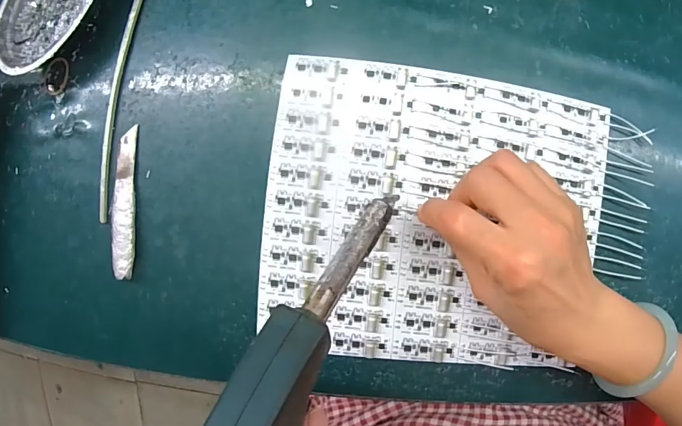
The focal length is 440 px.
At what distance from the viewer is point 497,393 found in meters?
0.285

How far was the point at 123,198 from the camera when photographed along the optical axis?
0.291 metres

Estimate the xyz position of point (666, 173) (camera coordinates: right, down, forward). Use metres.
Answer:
(0.245, -0.040, 0.270)

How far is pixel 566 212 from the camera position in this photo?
0.212m

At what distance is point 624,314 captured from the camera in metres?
0.221

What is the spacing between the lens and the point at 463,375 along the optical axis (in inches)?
11.16

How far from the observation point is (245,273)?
29.0cm

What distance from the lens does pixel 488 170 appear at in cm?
22.6

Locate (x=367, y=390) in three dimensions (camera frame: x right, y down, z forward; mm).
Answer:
(15, 122, 288)

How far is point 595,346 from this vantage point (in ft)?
0.708

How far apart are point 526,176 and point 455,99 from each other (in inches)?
3.36

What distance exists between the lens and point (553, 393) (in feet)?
0.914

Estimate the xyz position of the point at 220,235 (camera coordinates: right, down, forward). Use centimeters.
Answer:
(-8.3, 1.3, 29.4)
